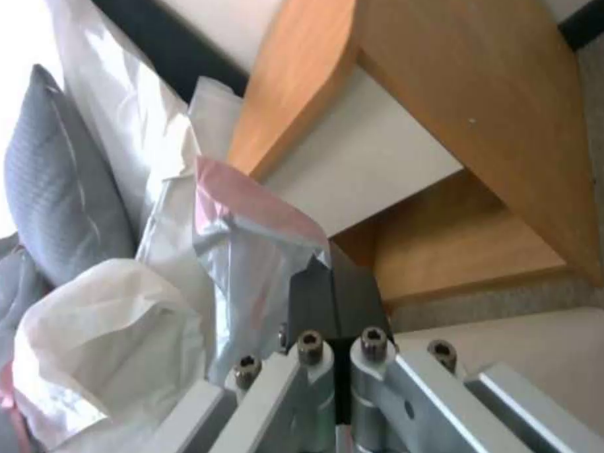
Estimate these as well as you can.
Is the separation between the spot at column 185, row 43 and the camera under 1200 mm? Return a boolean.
true
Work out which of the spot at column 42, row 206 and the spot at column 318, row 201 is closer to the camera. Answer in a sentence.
The spot at column 318, row 201 is closer.
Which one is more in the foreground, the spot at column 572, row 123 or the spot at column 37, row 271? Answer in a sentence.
The spot at column 572, row 123 sits closer.
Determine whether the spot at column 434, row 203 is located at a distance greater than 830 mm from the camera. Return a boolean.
false
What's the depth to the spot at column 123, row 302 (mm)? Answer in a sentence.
It's about 430 mm away.
